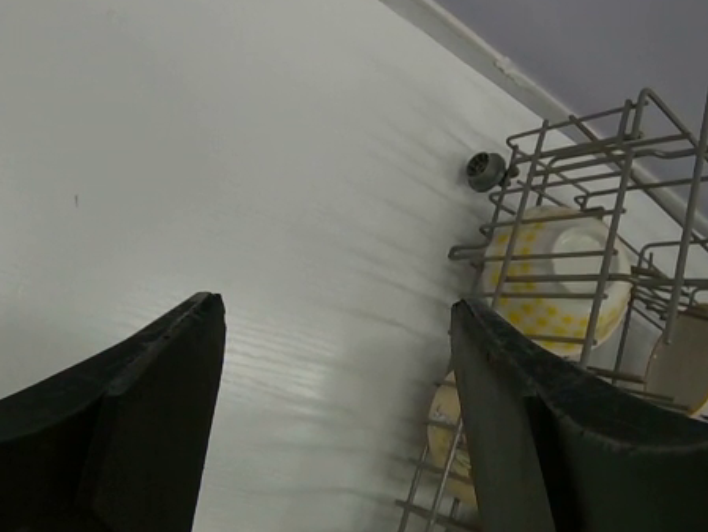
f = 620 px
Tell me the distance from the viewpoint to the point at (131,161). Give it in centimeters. Around 36.9 cm
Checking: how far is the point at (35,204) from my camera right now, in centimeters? Around 33.9 cm
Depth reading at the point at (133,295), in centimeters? Around 36.6 cm
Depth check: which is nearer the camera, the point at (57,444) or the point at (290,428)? The point at (57,444)
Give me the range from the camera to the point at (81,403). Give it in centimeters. Around 8.3 cm
